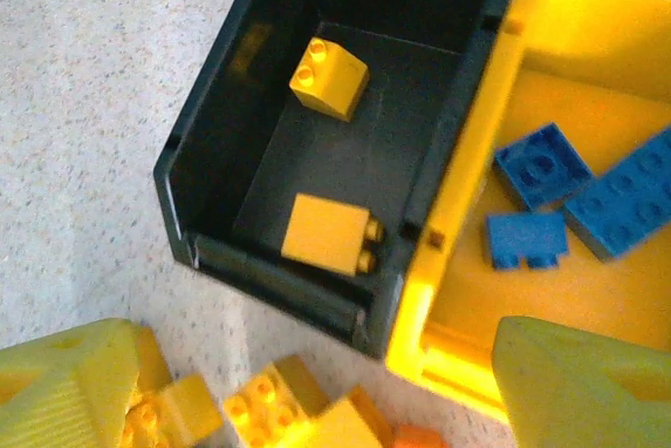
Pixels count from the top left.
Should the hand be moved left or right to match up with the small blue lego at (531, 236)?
right

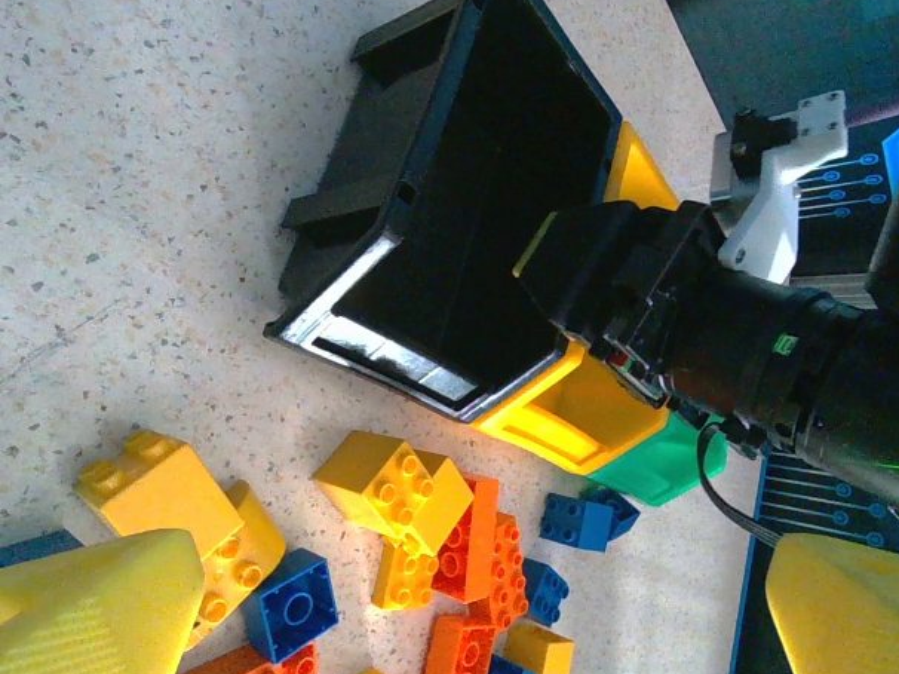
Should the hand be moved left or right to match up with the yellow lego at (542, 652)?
right

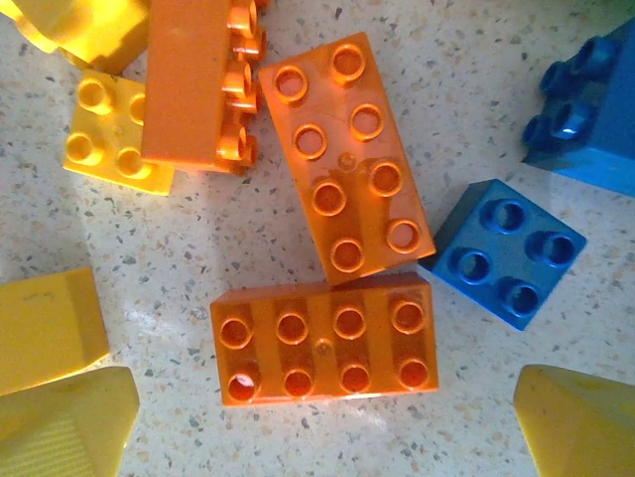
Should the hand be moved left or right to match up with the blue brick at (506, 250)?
right

